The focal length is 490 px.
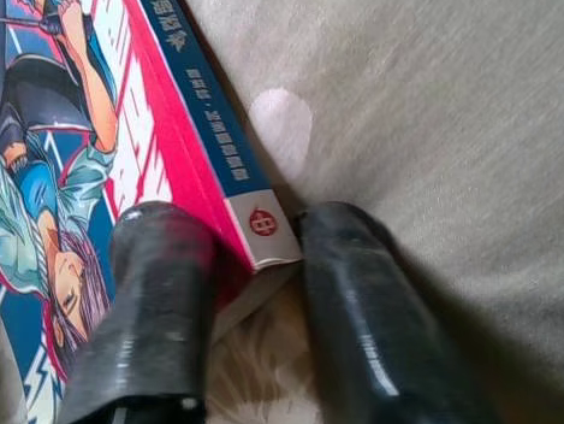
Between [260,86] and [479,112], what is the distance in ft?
0.15

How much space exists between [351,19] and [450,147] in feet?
0.09

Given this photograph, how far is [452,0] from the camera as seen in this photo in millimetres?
71

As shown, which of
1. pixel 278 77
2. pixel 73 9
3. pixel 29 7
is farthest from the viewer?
pixel 29 7

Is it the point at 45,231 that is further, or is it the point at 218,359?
the point at 45,231

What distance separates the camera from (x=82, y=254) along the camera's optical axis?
0.15 meters

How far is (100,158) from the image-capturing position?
13.9 centimetres

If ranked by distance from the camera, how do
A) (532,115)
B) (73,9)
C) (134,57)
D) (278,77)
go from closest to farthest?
(532,115) < (278,77) < (134,57) < (73,9)

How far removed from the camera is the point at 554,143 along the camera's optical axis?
0.215 ft

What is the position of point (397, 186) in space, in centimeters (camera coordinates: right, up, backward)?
(1.9, 0.4, -8.3)

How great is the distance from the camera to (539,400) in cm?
7.5

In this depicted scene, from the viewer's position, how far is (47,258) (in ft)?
0.56

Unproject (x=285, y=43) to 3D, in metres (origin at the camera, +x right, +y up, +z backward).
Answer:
(0.000, 0.033, -0.093)

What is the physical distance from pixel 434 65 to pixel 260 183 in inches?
1.53

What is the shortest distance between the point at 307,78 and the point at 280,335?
0.06 m

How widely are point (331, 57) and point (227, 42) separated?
3.0 cm

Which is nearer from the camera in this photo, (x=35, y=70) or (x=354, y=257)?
(x=354, y=257)

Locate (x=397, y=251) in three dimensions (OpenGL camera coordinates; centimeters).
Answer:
(2.0, -0.7, -8.6)

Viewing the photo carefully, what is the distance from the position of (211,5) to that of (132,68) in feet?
0.08

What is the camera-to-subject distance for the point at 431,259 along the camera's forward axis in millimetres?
81

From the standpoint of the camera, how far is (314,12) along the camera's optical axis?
0.287ft

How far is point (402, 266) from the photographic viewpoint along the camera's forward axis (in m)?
0.09

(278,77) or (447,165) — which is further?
(278,77)
